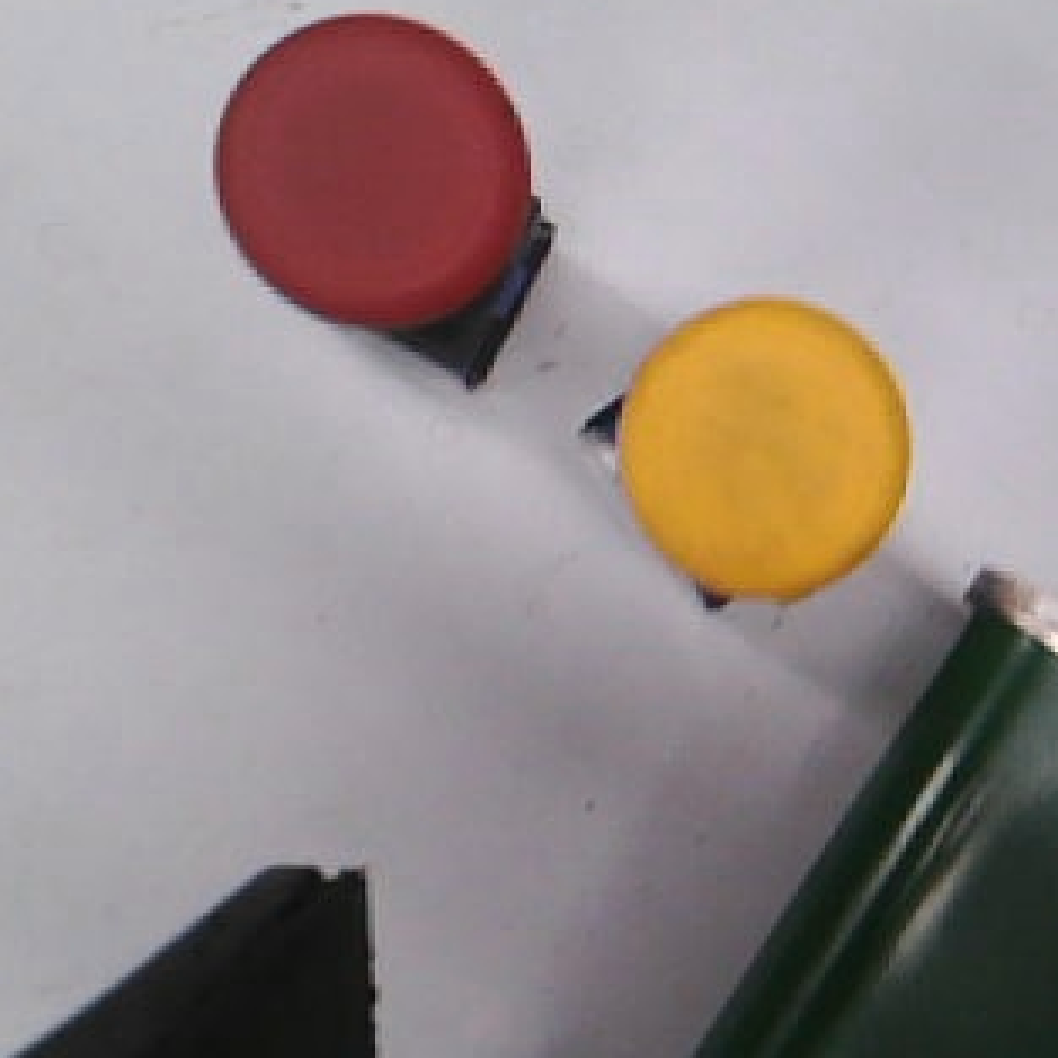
> Would a 82 mm slot accommodate the yellow button at x=765, y=447 widthwise?
yep
> Would a 50 mm slot accommodate the red button at x=370, y=143 widthwise?
yep
> What is the Euclidean distance between the yellow button at x=765, y=447 and the red button at x=370, y=143?
62 mm
